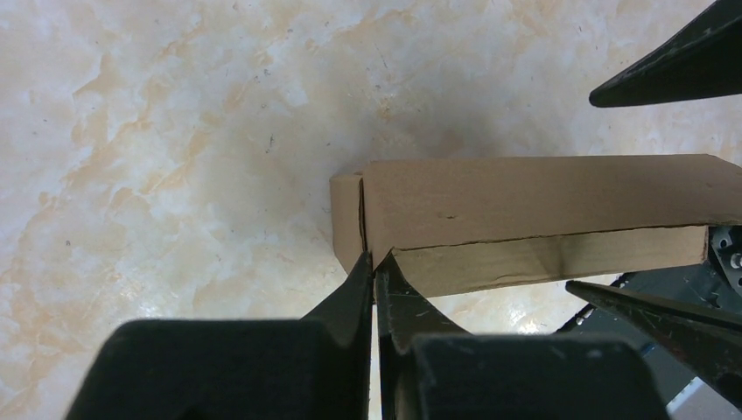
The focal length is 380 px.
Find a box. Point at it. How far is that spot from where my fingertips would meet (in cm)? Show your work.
Where the fingertips would meet: pixel (377, 259), depth ≈ 14.9 cm
Box: pixel (486, 223), depth ≈ 12.4 cm
Ahead = object depth − fingertip depth = 12.4 − 14.9 = -2.5 cm
Right of the fingertips ≈ 3.6 cm
Down from the fingertips ≈ -1.5 cm
Straight-line distance = √(ahead² + right² + down²) = √((-2.5)² + 3.6² + (-1.5)²) = 4.6 cm
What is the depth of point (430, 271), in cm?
15.9
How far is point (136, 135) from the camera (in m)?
0.206
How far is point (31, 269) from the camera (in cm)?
19.9
